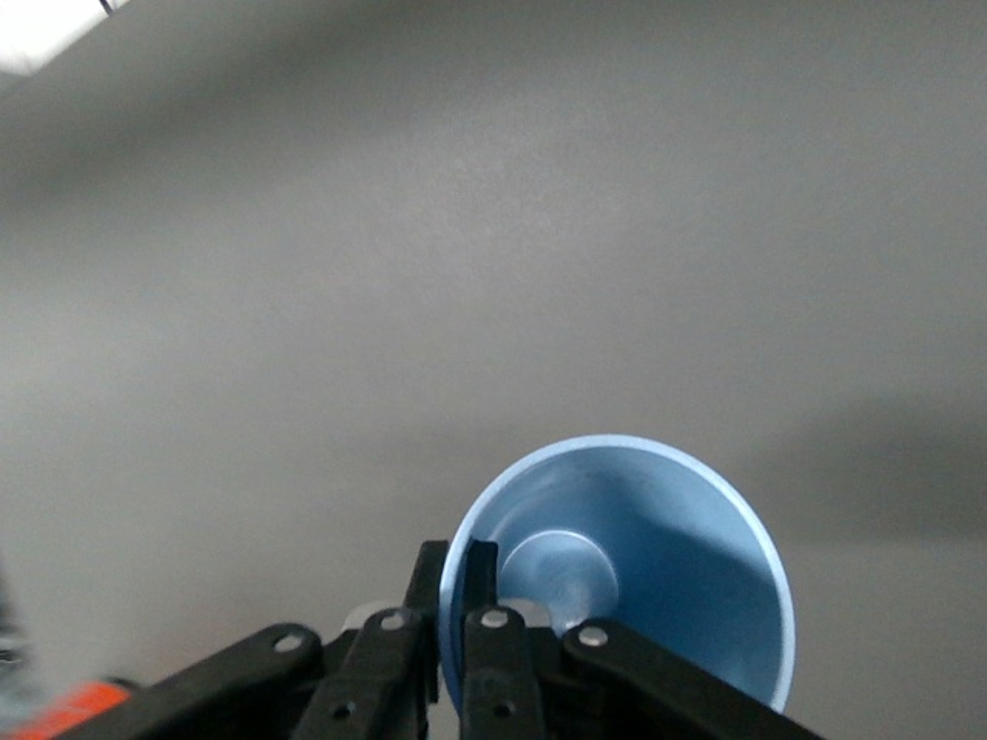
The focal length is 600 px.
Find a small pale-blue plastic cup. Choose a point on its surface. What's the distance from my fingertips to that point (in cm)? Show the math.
Where the fingertips would meet: pixel (460, 602), depth: about 16.4 cm
Small pale-blue plastic cup: pixel (626, 580), depth: about 21.2 cm
Ahead = object depth - fingertip depth = 21.2 - 16.4 = 4.8 cm
Right of the fingertips: about 5.6 cm
Down from the fingertips: about 1.0 cm
Total distance = sqrt(ahead^2 + right^2 + down^2) = sqrt(4.8^2 + 5.6^2 + 1.0^2) = 7.4 cm
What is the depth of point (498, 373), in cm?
45.7
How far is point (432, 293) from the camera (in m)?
0.466
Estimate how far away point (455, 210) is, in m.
0.443
